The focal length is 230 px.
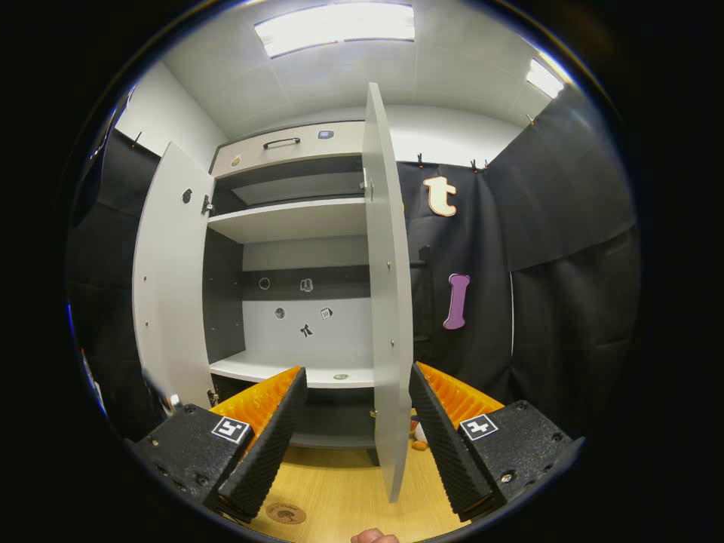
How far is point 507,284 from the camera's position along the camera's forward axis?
98.6cm

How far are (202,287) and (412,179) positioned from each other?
3.536ft

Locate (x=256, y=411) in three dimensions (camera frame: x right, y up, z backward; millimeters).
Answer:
(-51, -75, -80)

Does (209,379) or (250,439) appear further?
(209,379)

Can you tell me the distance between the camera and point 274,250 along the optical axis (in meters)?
0.772

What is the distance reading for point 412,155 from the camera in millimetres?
1108

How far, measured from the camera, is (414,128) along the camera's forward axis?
45.70 inches

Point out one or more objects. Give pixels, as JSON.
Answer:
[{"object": "small plush toy", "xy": [418, 434]}]

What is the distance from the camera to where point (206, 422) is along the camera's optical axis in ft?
0.172

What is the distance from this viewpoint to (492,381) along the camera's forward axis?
921 mm

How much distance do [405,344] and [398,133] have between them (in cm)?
144.6

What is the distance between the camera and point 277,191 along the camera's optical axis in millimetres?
707

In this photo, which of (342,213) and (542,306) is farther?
(542,306)

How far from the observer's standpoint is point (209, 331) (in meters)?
0.541

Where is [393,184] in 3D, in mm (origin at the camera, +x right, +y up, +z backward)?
(36, 112, -237)

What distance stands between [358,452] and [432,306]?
732 millimetres

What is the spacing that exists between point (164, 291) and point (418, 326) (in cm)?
95.0

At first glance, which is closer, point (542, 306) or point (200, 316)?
point (200, 316)
